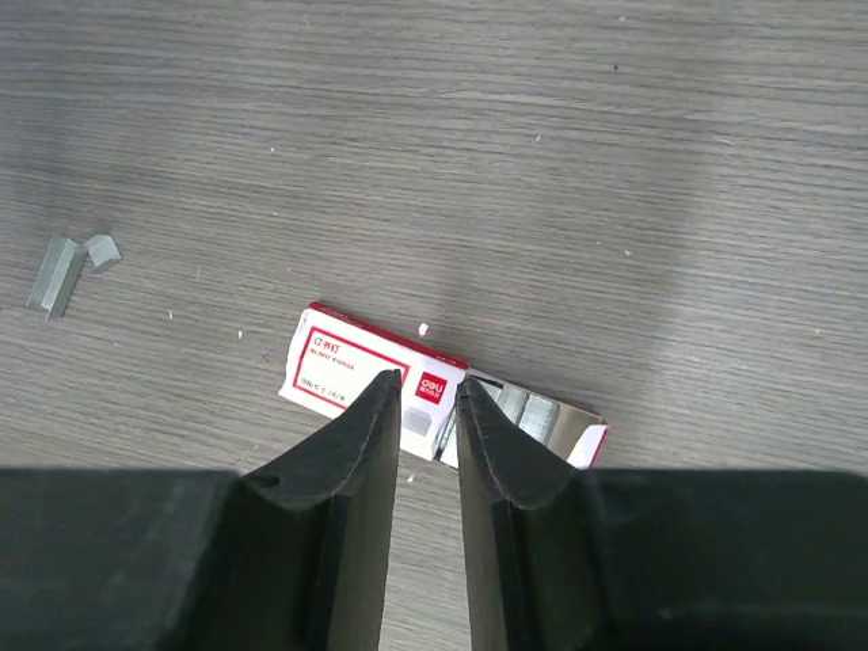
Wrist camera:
<question>tcp to the red-and-white staple box @ (339, 362) along the approach axis, how far
[A] 0.025 m
[B] 0.038 m</question>
<answer>[B] 0.038 m</answer>
<question>Hey, is the hand aimed at the red-and-white staple box @ (339, 362) to within about 0.025 m?
[A] Yes
[B] No</question>
<answer>[B] No</answer>
